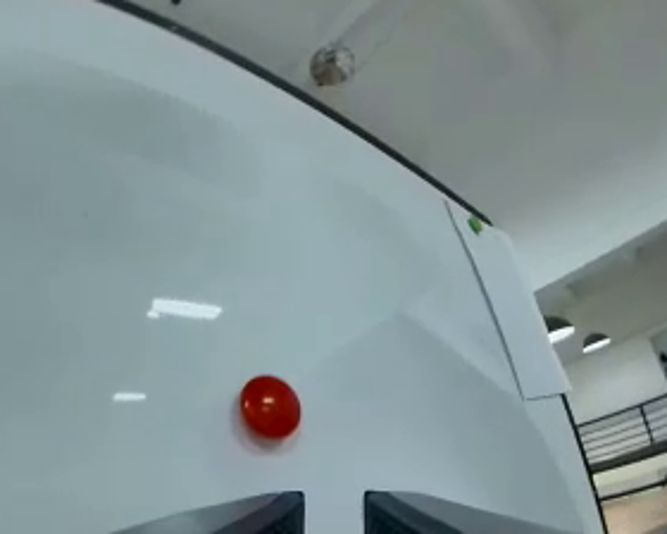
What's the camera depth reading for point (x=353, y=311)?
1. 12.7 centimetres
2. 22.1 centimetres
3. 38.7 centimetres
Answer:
2
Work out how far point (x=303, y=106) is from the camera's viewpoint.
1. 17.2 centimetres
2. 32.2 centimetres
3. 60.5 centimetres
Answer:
2
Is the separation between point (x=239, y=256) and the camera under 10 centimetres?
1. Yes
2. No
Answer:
2
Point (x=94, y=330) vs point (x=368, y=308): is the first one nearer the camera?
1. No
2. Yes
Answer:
2
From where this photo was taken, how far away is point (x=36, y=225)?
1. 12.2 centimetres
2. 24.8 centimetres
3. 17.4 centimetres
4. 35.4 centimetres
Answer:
1
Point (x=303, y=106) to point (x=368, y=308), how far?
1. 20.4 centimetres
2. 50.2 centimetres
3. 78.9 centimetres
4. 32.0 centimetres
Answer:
1
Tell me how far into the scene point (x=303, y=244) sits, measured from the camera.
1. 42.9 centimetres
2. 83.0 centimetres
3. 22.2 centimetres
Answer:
3
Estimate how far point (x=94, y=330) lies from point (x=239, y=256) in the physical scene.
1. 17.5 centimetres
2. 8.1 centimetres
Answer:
2
